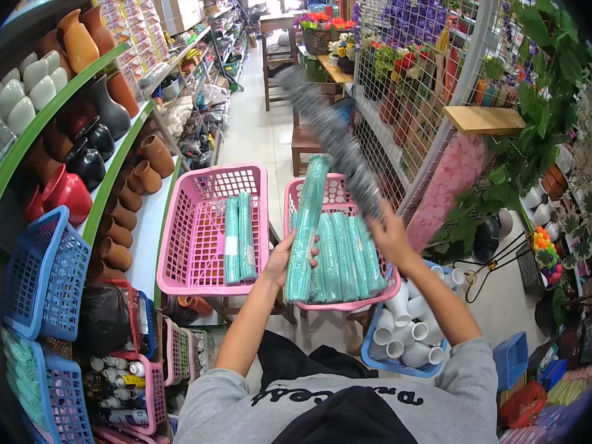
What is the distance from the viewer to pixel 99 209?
49.4cm

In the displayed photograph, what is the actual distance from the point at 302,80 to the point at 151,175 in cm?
96.4

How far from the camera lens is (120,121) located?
60.7 centimetres

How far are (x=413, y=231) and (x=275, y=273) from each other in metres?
0.648

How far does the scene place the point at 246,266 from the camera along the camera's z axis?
2.075 feet

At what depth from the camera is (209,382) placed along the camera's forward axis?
26.7 centimetres

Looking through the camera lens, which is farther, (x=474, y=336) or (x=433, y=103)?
(x=433, y=103)

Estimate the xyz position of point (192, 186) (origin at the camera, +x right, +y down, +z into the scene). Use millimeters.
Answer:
(-369, -127, 742)

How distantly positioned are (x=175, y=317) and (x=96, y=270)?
0.474 m

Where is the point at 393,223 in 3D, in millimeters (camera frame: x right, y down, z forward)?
(171, 2, 371)

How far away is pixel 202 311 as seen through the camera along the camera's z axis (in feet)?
3.638

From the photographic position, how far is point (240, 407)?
0.227 m

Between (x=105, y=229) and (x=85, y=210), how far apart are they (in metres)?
0.324

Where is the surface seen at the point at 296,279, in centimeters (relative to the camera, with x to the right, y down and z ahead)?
(0.1, 10.5, 40.1)

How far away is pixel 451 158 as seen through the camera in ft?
1.768

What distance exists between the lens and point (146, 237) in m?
0.876

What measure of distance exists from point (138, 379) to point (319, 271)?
0.722 metres

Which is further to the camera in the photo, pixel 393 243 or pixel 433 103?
pixel 433 103

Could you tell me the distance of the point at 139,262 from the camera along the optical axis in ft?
2.661

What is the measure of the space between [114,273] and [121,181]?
1.450ft
